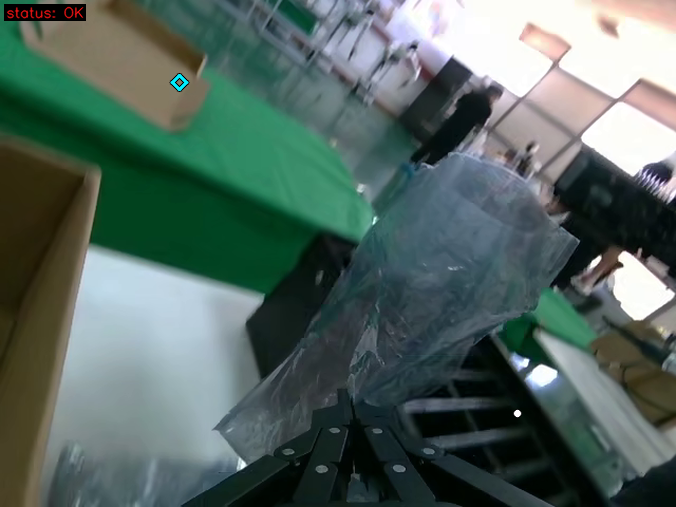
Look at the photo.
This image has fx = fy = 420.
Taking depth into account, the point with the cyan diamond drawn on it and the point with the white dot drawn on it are 0.901 m apart.
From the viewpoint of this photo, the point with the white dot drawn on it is 0.541 m away.
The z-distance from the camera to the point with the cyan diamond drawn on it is 0.905 m.
